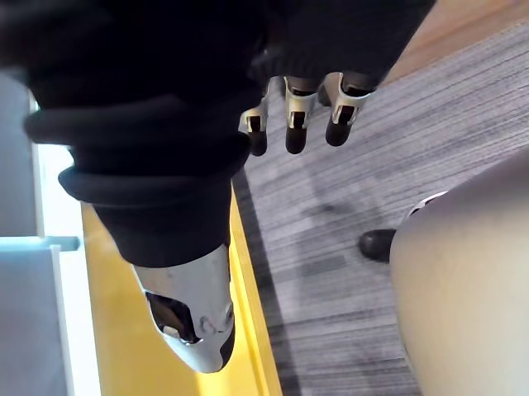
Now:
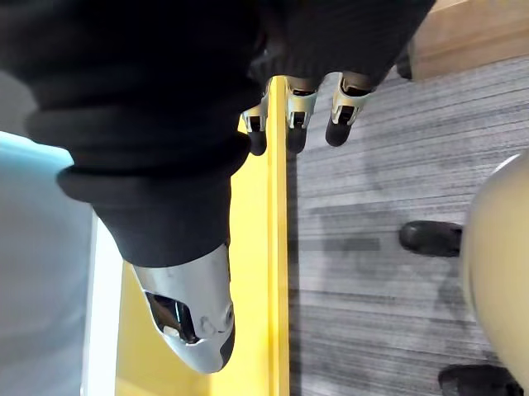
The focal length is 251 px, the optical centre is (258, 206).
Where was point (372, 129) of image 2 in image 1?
[311, 155]
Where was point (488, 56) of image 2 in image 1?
[390, 75]
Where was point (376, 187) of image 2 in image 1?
[328, 208]
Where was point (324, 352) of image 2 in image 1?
[322, 383]
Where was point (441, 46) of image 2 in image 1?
hidden
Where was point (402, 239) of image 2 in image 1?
[363, 252]
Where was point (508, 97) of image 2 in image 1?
[417, 106]
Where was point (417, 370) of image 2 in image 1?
[411, 376]
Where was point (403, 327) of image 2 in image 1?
[387, 337]
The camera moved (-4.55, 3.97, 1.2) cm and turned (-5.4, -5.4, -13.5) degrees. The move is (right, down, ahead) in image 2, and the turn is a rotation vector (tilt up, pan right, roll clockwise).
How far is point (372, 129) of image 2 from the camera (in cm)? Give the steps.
Same point in image 1: (311, 155)
Lens distortion: small
With the camera's turn undone = (311, 155) rotated by (5.4, 5.4, 13.5) degrees = (352, 146)
Parallax in x = 352 - 372 = -20 px
Pixels from centre = 352 - 258 = 94 px
Depth = (focal length * move right - pixels from centre * move ahead) / parallax = (251 * (-4.55) - 94 * 1.2) / (-20) = (-1142.05 - 112.8) / (-20) = -1254.85 / (-20) = 62.7 cm
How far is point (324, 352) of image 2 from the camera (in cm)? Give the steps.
Same point in image 1: (322, 383)
Lens distortion: small
With the camera's turn undone = (322, 383) rotated by (5.4, 5.4, 13.5) degrees = (304, 365)
Parallax in x = 304 - 324 = -20 px
Pixels from centre = 304 - 258 = 46 px
Depth = (focal length * move right - pixels from centre * move ahead) / parallax = (251 * (-4.55) - 46 * 1.2) / (-20) = (-1142.05 - 55.2) / (-20) = -1197.25 / (-20) = 59.9 cm
